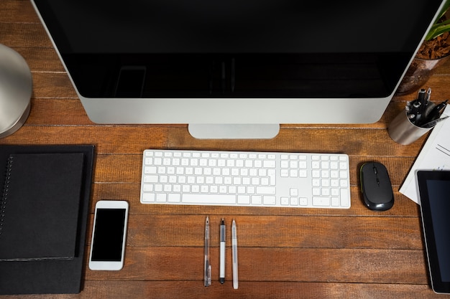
What distance is the spacebar key from the camera at, in m? Digits only. -> 1.22
i need the depth for the white smartphone
(in m) Digits only. -> 1.20
Give the depth of the silver pen seen at (x=207, y=254) relative to the camera. (in m) Digits only. -> 1.20
Tell me how far into the scene the monitor stand sits, measured from the camera. (in m) Digits only. -> 1.27
Based on this photo, what's the distance between the silver pen seen at (x=207, y=254) and the spacebar key seen at (x=208, y=198), in m? Digits only. -> 0.11
